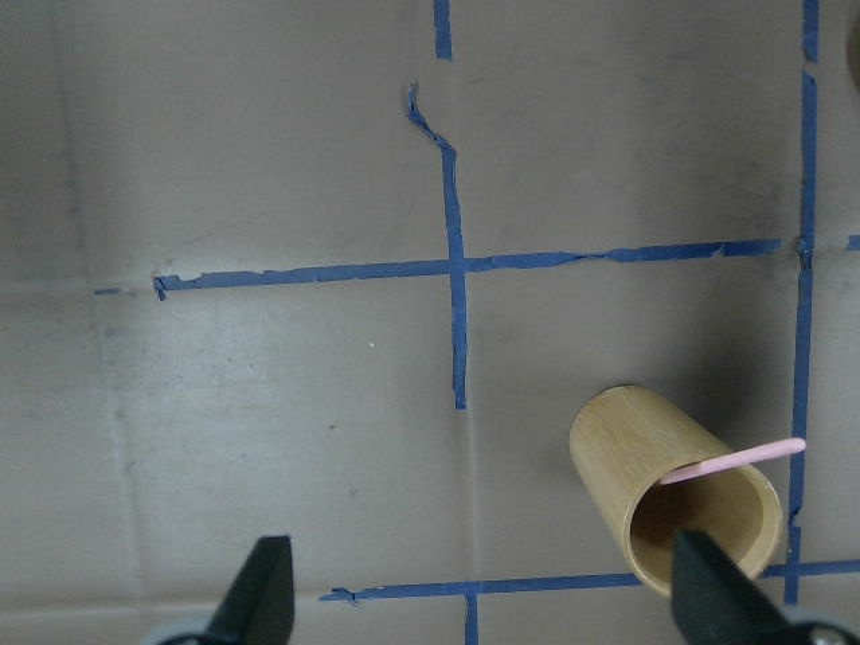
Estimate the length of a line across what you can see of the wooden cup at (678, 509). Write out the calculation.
Actual size ≈ 14.3 cm
Edges: (572, 425), (759, 572)
Size in pixels = sqrt((759 - 572)^2 + (572 - 425)^2) = 238 px
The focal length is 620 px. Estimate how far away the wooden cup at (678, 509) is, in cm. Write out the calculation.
Depth = focal length * actual size / size in pixels = 620 * 14.3 / 238 = 37.3 cm
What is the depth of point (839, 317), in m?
0.426
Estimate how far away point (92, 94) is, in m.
0.406
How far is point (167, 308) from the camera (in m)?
0.428
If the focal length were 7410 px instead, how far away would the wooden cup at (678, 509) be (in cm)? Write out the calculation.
Depth = focal length * actual size / size in pixels = 7410 * 14.3 / 238 = 445.2 cm
